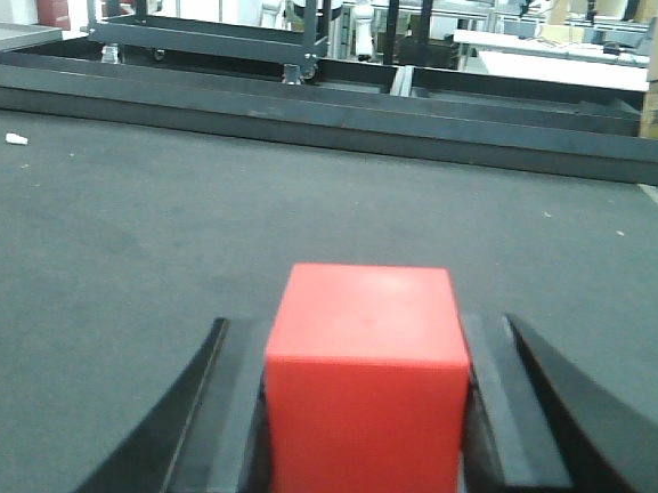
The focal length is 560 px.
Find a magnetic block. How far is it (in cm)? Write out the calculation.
Location: (367, 364)
Edges: (265, 378), (468, 378)
Apparent size = 468 − 265 = 203 px
Real size ≈ 3.4 cm
Distance from the camera = focal length × real size / apparent size = 560 × 3.4 / 203 = 9.4 cm
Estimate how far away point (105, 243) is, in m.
0.622
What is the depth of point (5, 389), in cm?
41.4
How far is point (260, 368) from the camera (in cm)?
9.5
